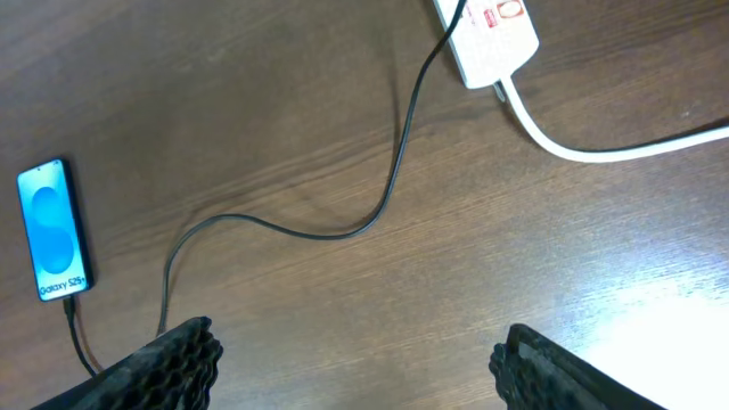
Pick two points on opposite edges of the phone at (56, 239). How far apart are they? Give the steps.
Actual size ≈ 15.7 cm
Endpoints: (42, 165), (67, 295)
Apparent size = √((67 - 42)² + (295 - 165)²) = 132 px
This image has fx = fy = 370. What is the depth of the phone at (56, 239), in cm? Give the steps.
Distance = focal length · actual size / apparent size = 370 · 15.7 / 132 = 44.0 cm
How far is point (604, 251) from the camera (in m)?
0.312
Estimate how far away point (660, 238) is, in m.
0.303
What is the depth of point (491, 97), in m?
0.336
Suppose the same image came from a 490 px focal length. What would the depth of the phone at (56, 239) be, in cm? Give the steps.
Distance = focal length · actual size / apparent size = 490 · 15.7 / 132 = 58.3 cm
